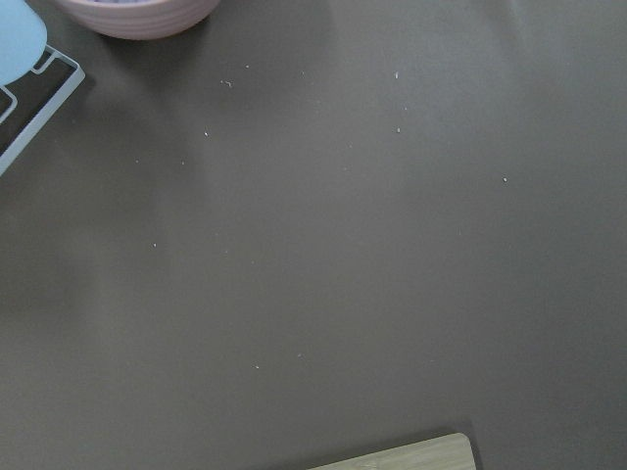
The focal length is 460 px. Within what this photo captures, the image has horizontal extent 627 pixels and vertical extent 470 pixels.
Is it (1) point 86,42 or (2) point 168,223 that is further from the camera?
(1) point 86,42

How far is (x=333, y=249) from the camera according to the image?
0.383 m

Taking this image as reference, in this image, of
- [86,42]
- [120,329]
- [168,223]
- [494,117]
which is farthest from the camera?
[494,117]

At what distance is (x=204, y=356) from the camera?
0.351 m

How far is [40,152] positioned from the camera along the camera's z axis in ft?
1.210

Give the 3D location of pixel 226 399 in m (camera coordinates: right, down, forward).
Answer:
(-0.066, 0.123, 0.346)

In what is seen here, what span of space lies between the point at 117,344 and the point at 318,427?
166mm

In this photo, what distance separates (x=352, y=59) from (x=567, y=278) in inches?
11.00

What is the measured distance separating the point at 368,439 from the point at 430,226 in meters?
0.182

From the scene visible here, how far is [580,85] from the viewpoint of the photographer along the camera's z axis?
0.454m

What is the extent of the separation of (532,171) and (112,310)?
0.385 meters

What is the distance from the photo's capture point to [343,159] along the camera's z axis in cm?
40.3

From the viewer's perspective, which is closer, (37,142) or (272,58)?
(37,142)

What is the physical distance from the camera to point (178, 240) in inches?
14.48

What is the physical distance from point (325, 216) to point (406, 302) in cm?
9.8

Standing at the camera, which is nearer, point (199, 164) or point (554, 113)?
point (199, 164)

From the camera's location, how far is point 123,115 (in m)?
0.385

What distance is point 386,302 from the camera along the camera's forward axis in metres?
0.379

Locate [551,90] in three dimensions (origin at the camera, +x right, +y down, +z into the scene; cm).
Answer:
(23.4, -14.5, 44.8)

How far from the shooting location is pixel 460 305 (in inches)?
15.24

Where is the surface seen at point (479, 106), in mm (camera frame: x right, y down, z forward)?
(157, -125, 433)

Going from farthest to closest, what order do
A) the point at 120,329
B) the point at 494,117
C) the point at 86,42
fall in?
1. the point at 494,117
2. the point at 86,42
3. the point at 120,329
